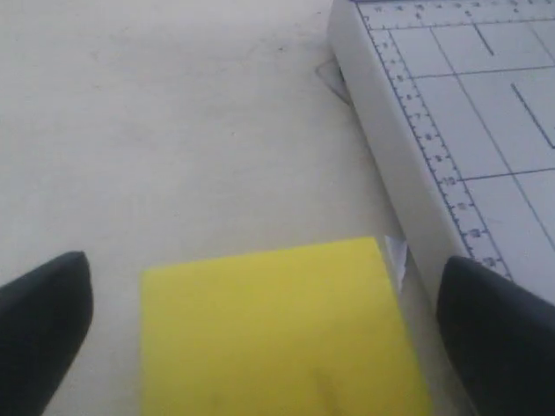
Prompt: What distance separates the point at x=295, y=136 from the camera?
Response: 0.202 m

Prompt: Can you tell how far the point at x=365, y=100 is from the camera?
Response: 0.191 m

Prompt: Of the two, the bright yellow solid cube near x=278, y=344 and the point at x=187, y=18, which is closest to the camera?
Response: the bright yellow solid cube near x=278, y=344

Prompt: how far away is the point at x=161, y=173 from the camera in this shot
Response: 0.187 m

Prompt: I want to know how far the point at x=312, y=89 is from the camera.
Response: 0.218 m

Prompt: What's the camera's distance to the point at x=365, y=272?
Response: 0.105 m

